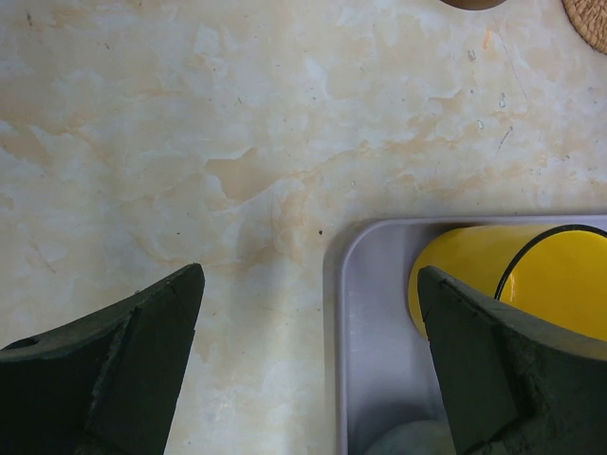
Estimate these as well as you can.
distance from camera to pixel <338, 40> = 230mm
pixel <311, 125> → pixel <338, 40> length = 57mm
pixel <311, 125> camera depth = 226mm
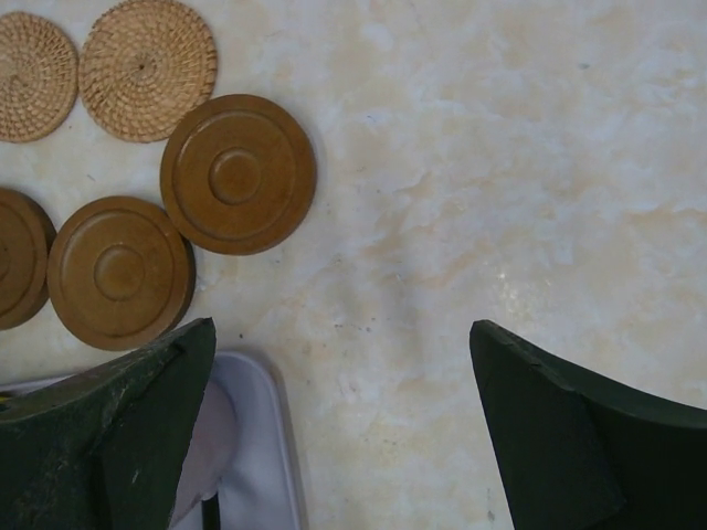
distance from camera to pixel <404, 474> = 280mm
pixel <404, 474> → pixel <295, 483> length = 74mm
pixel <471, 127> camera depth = 281mm
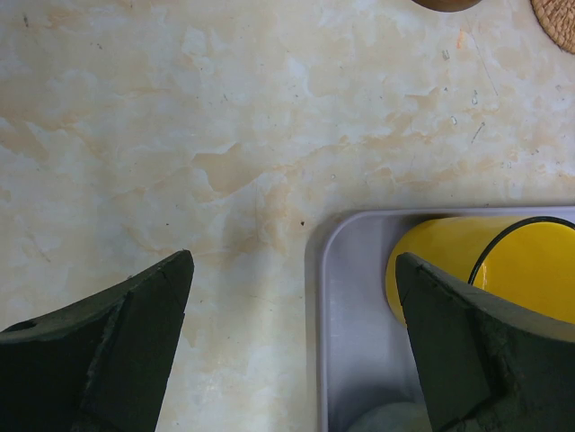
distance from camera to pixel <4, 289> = 190mm
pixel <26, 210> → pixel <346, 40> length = 220mm
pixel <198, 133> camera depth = 213mm
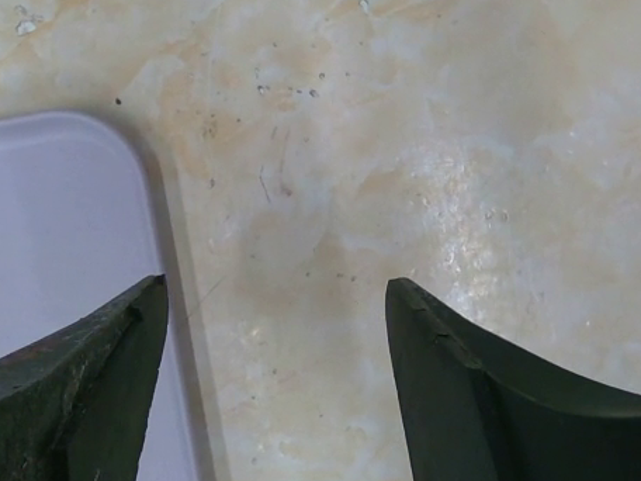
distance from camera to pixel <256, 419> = 230mm
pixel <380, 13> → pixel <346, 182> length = 67mm
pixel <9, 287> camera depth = 224mm
